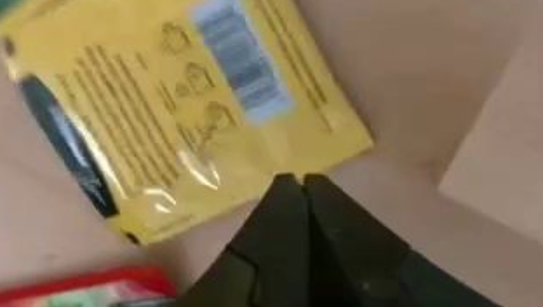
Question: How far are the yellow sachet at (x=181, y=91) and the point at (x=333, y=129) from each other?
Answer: 3.7cm

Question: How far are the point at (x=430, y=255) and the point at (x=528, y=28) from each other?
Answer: 5.7cm

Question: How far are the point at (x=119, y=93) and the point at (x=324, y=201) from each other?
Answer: 6.9cm

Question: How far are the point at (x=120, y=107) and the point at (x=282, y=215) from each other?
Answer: 7.0cm

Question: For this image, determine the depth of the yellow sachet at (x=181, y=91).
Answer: 13.5cm

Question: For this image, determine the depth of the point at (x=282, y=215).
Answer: 8.6cm

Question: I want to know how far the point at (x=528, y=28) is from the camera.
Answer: 11.5cm

